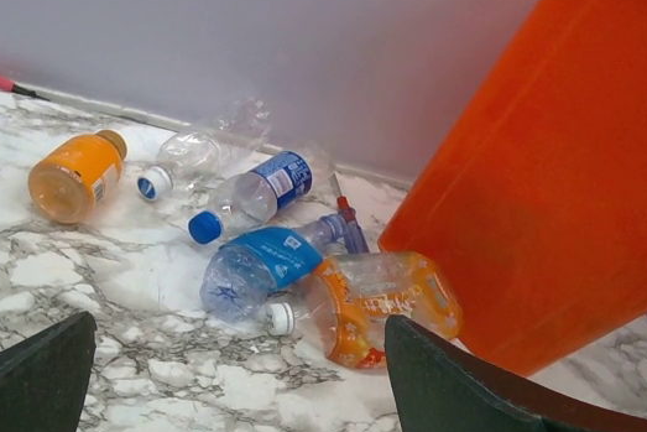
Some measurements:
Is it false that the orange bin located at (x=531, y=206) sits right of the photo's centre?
No.

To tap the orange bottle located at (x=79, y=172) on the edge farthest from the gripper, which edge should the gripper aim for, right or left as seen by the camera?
Left.

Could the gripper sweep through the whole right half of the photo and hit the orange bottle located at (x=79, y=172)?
No.

